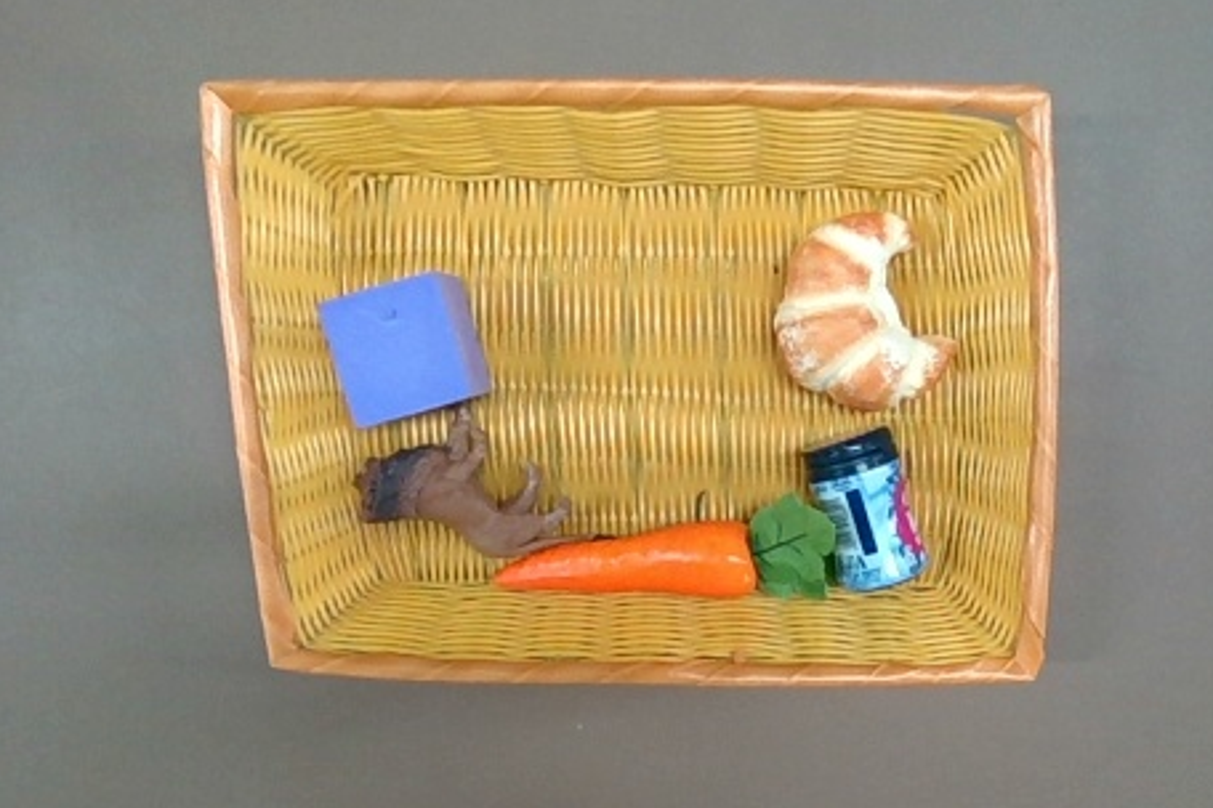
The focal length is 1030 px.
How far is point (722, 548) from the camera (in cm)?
53.2
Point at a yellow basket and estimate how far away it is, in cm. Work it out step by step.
Position in the image: (251, 373)
Edge pixels: (232, 382), (1057, 382)
Apparent size = 1057 - 232 = 825 px
True size ≈ 38.9 cm
Distance = focal length * true size / apparent size = 1030 * 38.9 / 825 = 48.6 cm
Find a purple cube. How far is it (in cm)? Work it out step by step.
Position in the image: (403, 344)
Edge pixels: (335, 367), (473, 328)
Apparent size = sqrt((473 - 335)^2 + (367 - 328)^2) = 143 px
True size ≈ 6.7 cm
Distance = focal length * true size / apparent size = 1030 * 6.7 / 143 = 48.3 cm
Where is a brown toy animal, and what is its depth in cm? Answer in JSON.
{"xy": [453, 493], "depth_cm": 53.3}
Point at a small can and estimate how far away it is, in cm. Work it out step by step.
Position in the image: (868, 511)
Edge pixels: (846, 440), (888, 588)
Apparent size = sqrt((888 - 846)^2 + (588 - 440)^2) = 154 px
True size ≈ 7.7 cm
Distance = focal length * true size / apparent size = 1030 * 7.7 / 154 = 51.5 cm
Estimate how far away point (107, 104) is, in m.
0.531
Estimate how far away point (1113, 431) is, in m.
0.554
